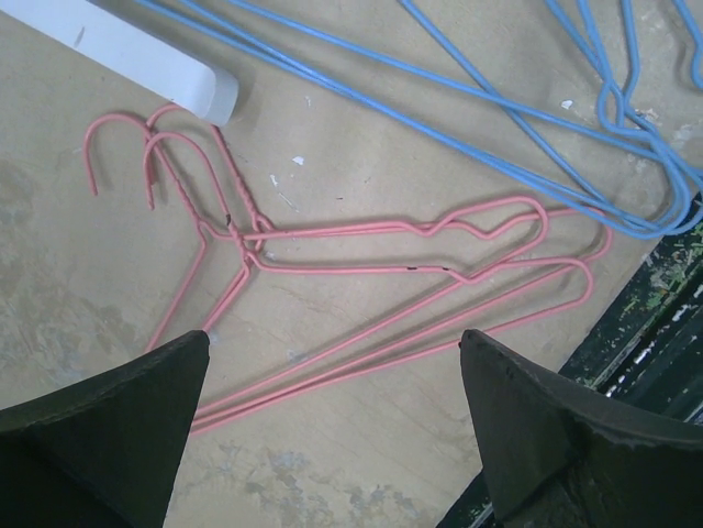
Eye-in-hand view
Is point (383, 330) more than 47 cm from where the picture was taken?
Nope
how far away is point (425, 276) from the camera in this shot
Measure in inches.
11.7 in
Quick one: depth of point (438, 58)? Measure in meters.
0.247 m
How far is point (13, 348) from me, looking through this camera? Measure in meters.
0.370 m
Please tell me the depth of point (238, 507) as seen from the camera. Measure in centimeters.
41.0 cm
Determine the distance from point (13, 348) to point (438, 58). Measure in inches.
16.4 in
